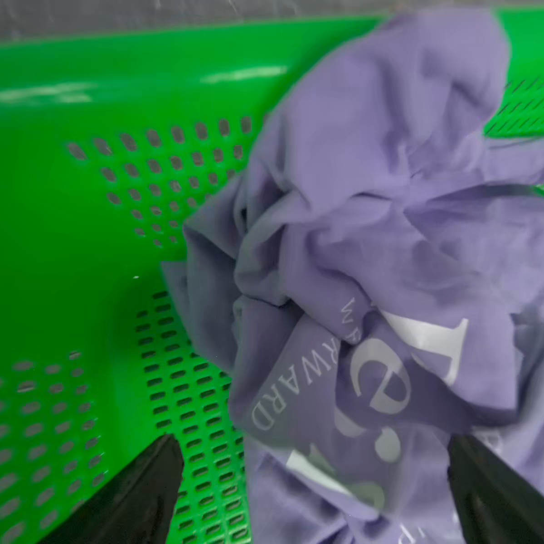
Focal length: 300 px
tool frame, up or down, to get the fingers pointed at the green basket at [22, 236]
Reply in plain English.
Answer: To aim directly at the green basket at [22, 236], the end effector must shift, in its own frame, up.
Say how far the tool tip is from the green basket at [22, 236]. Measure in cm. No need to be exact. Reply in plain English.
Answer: Straight-line range from the fingertips to the green basket at [22, 236]: 11 cm.
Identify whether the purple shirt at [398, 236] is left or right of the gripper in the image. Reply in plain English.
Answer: Relative to the end effector, the purple shirt at [398, 236] falls on the right.
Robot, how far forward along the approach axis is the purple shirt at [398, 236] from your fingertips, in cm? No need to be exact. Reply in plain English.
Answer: Looking down the gripper's axis, the fingertips are behind the purple shirt at [398, 236] by 6 cm.
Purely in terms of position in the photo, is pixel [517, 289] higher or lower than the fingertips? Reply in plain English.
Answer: In the photo, pixel [517, 289] appears higher than the fingertips.
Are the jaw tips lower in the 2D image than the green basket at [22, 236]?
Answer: Yes.
